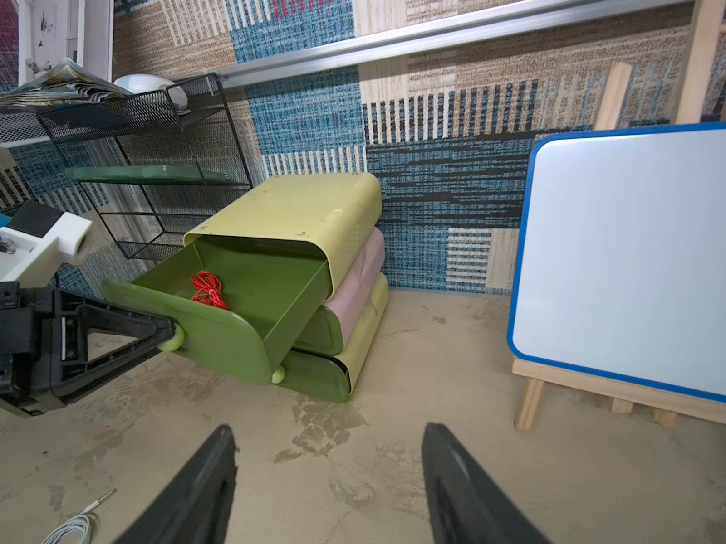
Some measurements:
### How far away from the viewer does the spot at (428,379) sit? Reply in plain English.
The depth is 43.9 centimetres.

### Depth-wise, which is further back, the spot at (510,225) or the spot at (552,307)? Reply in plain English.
The spot at (510,225) is further.

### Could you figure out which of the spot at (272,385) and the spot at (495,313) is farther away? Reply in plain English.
I'd go with the spot at (495,313).

